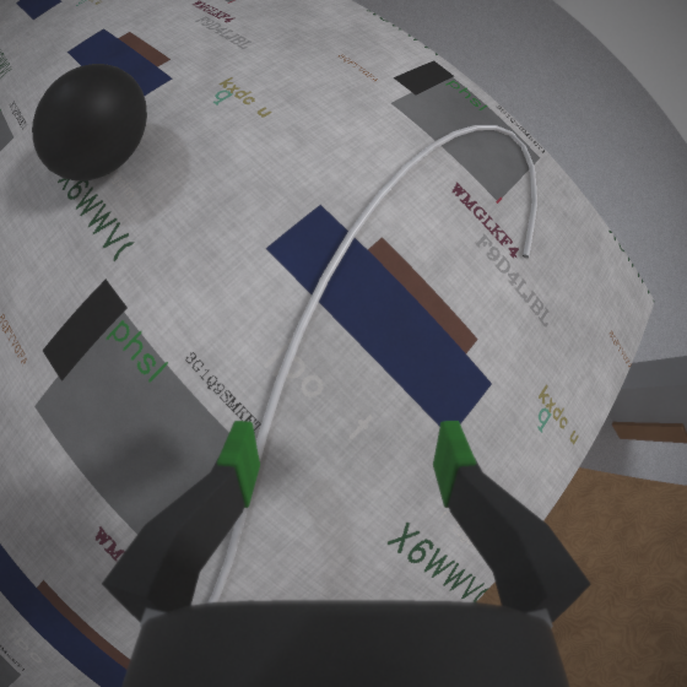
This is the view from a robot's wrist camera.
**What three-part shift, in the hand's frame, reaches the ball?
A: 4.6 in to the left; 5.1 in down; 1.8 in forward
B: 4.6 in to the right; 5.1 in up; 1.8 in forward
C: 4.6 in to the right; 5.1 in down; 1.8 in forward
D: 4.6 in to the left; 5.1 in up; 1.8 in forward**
D

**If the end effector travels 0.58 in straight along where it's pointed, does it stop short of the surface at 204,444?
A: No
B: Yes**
B

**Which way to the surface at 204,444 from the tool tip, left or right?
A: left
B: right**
A

